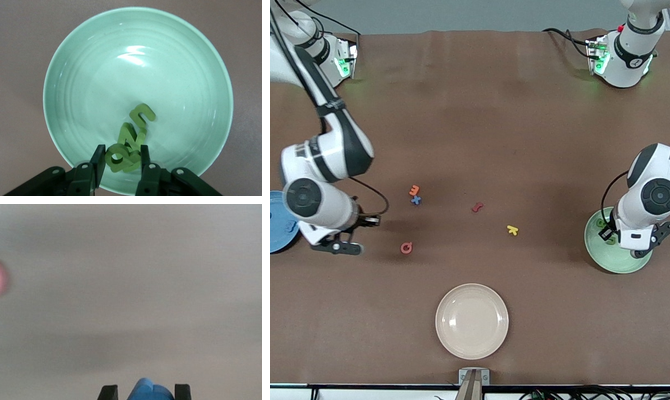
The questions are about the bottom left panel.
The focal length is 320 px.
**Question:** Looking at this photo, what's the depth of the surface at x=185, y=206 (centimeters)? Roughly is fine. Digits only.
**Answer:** 22

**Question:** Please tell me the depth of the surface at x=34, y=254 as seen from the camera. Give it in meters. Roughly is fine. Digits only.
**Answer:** 0.24

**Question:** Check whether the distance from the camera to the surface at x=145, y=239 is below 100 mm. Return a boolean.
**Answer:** False

